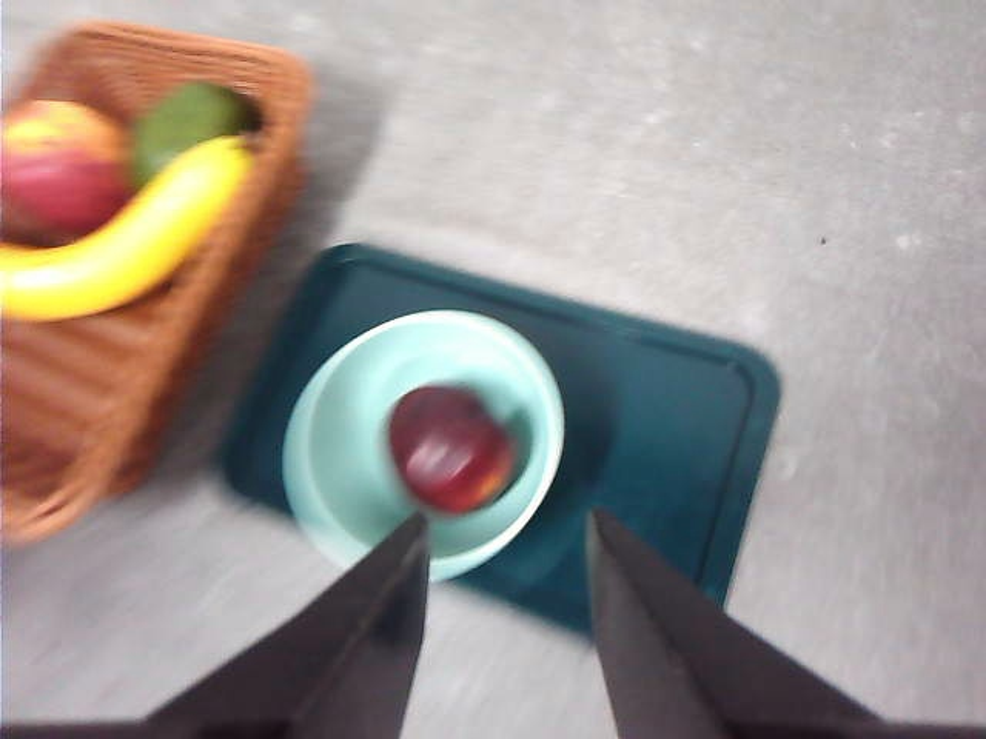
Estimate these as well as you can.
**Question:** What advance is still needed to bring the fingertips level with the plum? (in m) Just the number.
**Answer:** 0.162

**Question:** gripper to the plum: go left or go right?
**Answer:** left

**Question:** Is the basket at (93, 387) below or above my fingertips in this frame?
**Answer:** above

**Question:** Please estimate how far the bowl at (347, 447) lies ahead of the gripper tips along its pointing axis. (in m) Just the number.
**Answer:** 0.193

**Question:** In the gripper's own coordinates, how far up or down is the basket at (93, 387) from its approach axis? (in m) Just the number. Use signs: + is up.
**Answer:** -0.085

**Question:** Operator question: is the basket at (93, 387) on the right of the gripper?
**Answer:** no

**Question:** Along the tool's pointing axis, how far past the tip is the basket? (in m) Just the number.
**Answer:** 0.269

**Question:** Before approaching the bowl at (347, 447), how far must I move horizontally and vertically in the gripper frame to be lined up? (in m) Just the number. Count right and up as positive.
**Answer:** [-0.076, -0.084]

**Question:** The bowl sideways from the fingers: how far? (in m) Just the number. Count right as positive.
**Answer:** -0.076

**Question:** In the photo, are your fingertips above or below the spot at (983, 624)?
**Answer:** above

